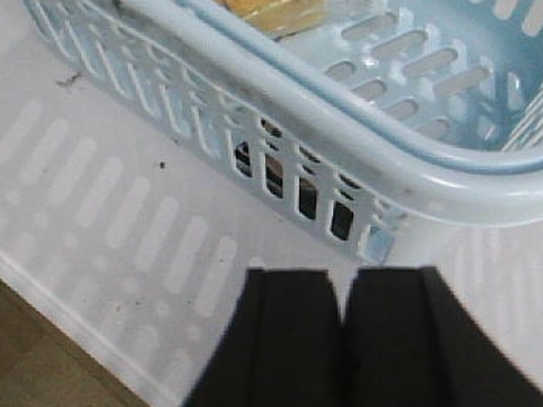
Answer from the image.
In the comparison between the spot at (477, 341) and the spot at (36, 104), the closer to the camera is the spot at (477, 341).
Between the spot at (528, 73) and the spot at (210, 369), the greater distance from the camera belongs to the spot at (528, 73).
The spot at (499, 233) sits 41 cm from the camera.
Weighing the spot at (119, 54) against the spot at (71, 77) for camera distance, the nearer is the spot at (119, 54).
